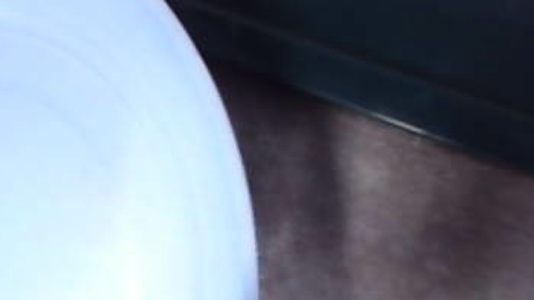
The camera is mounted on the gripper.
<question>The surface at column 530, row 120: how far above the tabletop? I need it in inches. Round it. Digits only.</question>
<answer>0</answer>
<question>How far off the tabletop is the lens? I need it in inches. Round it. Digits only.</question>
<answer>6</answer>
